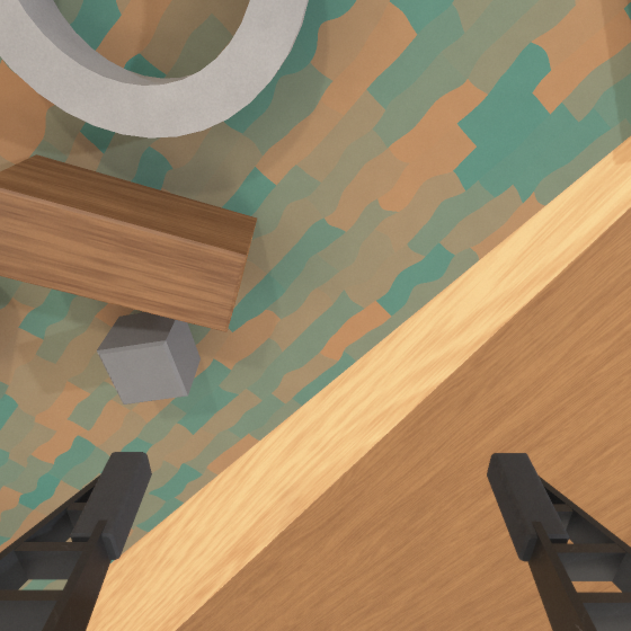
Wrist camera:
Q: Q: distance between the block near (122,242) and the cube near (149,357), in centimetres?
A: Around 6 cm, point to point.
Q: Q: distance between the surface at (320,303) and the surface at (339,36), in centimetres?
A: Around 11 cm, point to point.
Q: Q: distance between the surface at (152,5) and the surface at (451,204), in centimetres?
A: Around 13 cm, point to point.
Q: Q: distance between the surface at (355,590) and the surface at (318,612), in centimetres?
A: Around 19 cm, point to point.
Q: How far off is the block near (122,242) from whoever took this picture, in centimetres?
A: It's roughly 17 cm from the lens.
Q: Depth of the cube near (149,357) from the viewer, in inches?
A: 8 in or so.
